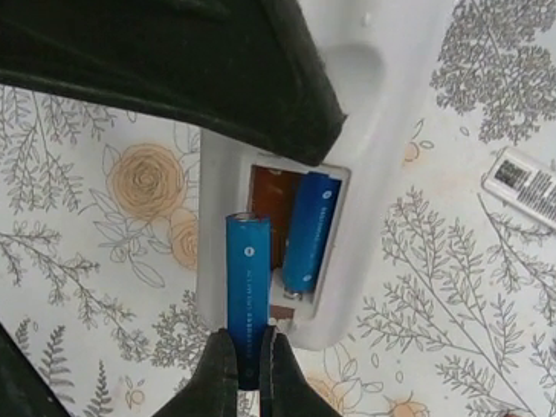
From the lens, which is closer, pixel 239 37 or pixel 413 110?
pixel 239 37

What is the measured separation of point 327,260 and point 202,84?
2.32 inches

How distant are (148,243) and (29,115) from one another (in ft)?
0.300

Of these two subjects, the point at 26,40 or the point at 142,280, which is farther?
the point at 142,280

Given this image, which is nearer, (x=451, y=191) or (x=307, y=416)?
(x=307, y=416)

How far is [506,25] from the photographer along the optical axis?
30.2cm

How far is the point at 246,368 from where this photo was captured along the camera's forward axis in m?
0.132

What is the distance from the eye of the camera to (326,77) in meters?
0.119

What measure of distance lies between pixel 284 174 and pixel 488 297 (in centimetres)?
19.7

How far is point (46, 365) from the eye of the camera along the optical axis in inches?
12.51

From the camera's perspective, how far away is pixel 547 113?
0.302 meters

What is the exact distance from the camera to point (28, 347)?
0.318m

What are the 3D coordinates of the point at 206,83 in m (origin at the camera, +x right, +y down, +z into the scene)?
(-0.014, -0.024, 0.119)

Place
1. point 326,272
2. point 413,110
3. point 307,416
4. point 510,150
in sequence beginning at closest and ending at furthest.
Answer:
point 307,416 < point 413,110 < point 326,272 < point 510,150

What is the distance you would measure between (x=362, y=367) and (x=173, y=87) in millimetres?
227

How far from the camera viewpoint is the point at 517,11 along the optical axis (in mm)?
302

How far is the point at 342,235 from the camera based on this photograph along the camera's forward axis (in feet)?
0.491

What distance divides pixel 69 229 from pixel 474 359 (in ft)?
0.731

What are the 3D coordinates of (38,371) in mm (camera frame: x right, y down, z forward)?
(-132, 90, 318)

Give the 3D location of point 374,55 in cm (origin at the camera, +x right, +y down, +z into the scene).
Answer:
(1.8, -2.9, 11.9)

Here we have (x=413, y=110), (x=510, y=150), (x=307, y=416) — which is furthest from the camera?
(x=510, y=150)

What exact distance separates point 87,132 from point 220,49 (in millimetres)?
219

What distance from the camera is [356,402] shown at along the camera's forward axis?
31.0 centimetres
